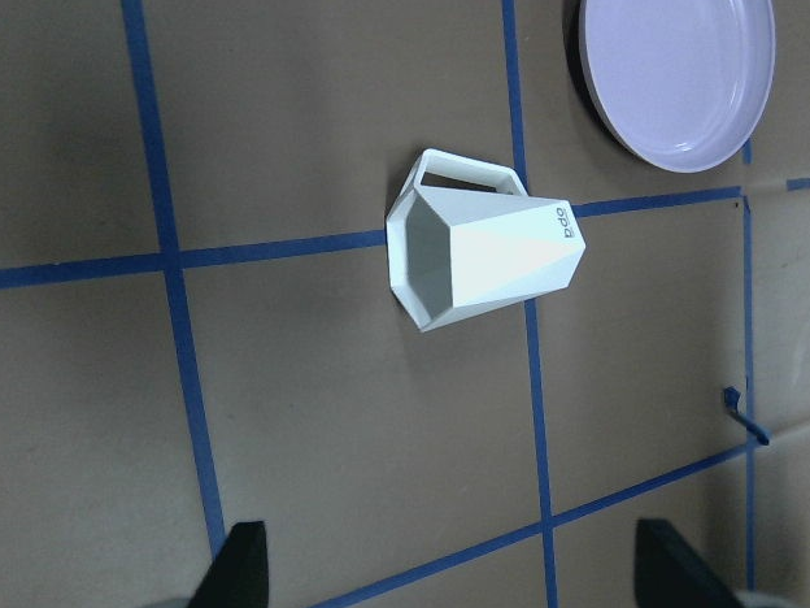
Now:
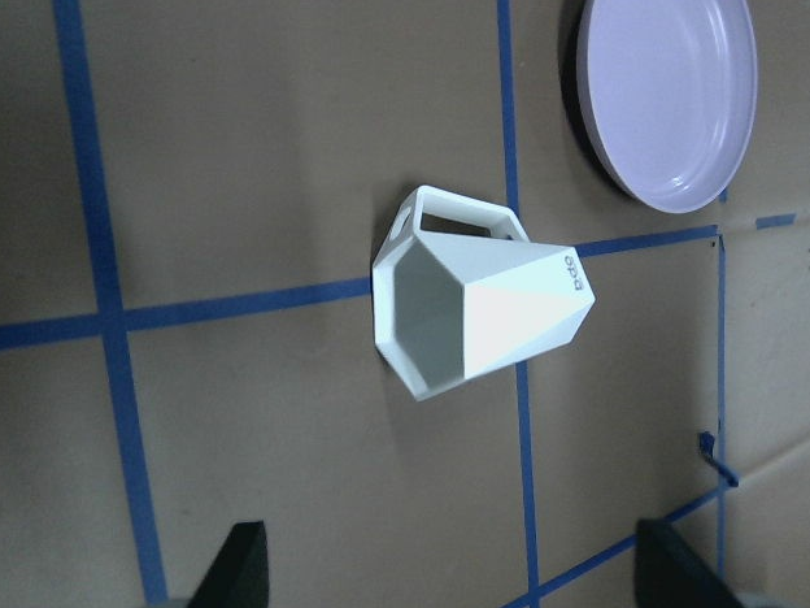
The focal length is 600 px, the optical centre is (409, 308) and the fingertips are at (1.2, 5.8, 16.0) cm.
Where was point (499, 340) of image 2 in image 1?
[488, 277]
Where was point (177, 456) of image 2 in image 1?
[223, 371]
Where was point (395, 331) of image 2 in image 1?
[407, 276]
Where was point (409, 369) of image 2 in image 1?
[417, 307]
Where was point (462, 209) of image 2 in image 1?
[467, 170]
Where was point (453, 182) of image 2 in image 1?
[462, 147]
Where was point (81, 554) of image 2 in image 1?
[149, 441]
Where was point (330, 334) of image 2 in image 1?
[350, 277]
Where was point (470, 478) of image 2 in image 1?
[481, 410]
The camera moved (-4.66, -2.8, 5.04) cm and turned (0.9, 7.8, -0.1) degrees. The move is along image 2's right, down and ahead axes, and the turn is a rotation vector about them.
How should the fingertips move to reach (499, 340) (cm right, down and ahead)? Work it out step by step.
Match in image 1: (488, 277)
Lens distortion: small
Without the rotation = (488, 277) rotated by (-0.9, -7.8, 0.1) degrees = (406, 287)
Shift in x = 406 - 499 = -93 px
Pixels from centre = 406 - 409 = -3 px
Depth = (focal length * move right - pixels from centre * move ahead) / shift = (600 * (-4.66) - (-3) * 5.04) / (-93) = (-2796 - (-15.12)) / (-93) = -2780.88 / (-93) = 29.9 cm
Right of the camera = (x - centre x) * depth / focal length = (499 - 409) * 29.9 / 600 = 4.5 cm
Down from the camera = (y - centre y) * depth / focal length = (340 - 308) * 29.9 / 600 = 1.6 cm
From the fingertips = (right, down, depth) - fingertips = (4.5, 1.6, 29.9) - (1.2, 5.8, 16.0) = (3.3, -4.2, 13.9) cm
Between the fingers? no
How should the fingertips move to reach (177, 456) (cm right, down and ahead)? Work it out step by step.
Match in image 1: (223, 371)
Lens distortion: small
Without the rotation = (223, 371) rotated by (-0.9, -7.8, 0.1) degrees = (128, 384)
Shift in y = 384 - 456 = -72 px
Pixels from centre = 384 - 308 = 76 px
Depth = (focal length * move down - pixels from centre * move ahead) / shift = (600 * (-2.8) - 76 * 5.04) / (-72) = (-1680 - 383.04) / (-72) = -2063.04 / (-72) = 28.7 cm
Right of the camera = (x - centre x) * depth / focal length = (177 - 409) * 28.7 / 600 = -11.1 cm
Down from the camera = (y - centre y) * depth / focal length = (456 - 308) * 28.7 / 600 = 7.1 cm
From the fingertips = (right, down, depth) - fingertips = (-11.1, 7.1, 28.7) - (1.2, 5.8, 16.0) = (-12.3, 1.3, 12.7) cm
Between the fingers? no
